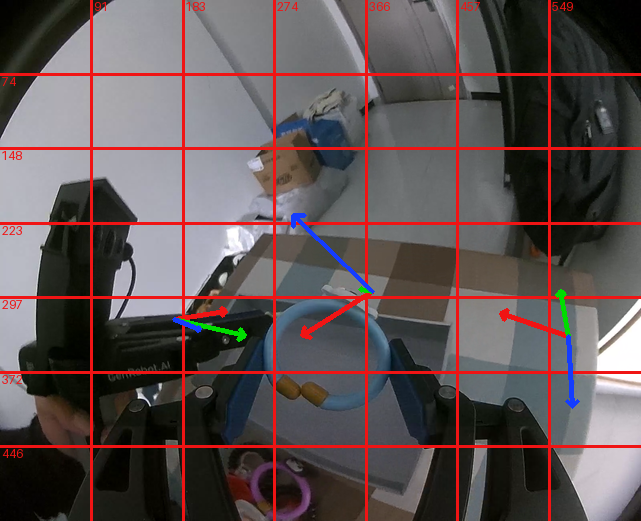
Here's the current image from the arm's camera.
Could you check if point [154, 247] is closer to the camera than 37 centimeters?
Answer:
no
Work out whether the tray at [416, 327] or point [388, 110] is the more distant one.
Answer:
point [388, 110]
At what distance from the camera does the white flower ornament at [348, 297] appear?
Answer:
12.1 centimeters
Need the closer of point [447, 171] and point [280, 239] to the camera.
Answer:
point [280, 239]
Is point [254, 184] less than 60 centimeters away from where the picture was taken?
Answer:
no
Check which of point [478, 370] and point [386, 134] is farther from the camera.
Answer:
point [386, 134]
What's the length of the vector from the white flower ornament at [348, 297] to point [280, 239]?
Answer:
25.2 centimeters
